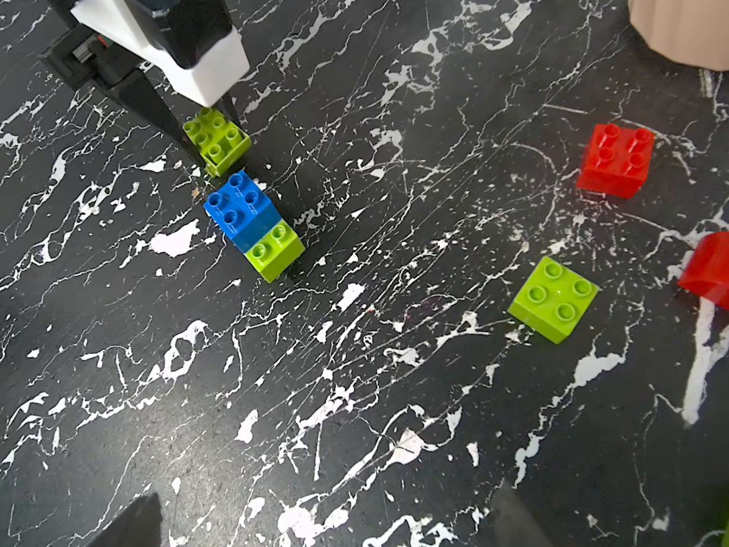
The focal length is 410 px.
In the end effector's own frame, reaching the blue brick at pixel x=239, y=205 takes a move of 5.5 cm left, 2.0 cm up and 16.9 cm forward.
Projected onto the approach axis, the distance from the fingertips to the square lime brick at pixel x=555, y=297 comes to 13.3 cm.
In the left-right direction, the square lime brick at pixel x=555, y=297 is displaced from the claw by 11.9 cm right.
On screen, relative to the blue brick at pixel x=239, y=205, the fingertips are lower.
